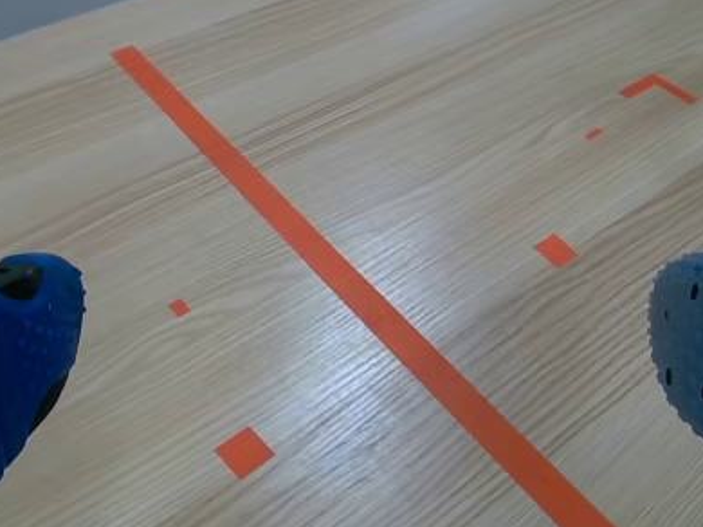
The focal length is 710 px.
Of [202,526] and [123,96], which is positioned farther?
[123,96]

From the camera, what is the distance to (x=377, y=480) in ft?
1.056

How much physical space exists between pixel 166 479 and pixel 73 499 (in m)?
0.041

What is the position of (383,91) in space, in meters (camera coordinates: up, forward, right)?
(0.125, 0.514, 0.022)

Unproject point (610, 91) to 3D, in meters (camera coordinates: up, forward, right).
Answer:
(0.128, 0.534, 0.191)

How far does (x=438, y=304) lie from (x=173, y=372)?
14.5cm

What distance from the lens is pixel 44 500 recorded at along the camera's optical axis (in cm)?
30.2

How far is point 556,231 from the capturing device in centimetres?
43.4

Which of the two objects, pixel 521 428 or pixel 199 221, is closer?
pixel 521 428

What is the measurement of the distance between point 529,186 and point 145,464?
0.286 meters

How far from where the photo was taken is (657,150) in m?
0.493

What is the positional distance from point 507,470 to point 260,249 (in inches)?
6.98

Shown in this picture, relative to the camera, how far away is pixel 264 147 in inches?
18.26

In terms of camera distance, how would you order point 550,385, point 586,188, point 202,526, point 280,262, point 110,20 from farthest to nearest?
point 110,20, point 586,188, point 280,262, point 550,385, point 202,526

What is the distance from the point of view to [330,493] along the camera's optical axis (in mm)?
316

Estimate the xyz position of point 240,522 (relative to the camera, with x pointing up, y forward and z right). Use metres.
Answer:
(-0.112, 0.304, -0.048)

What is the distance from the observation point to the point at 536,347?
14.86 inches

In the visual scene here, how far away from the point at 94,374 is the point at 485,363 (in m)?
0.197

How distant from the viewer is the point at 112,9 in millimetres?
561

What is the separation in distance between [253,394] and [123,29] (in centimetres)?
34.0

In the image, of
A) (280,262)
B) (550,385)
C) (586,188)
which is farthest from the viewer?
(586,188)

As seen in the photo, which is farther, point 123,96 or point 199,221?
point 123,96

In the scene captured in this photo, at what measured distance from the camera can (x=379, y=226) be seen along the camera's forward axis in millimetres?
425
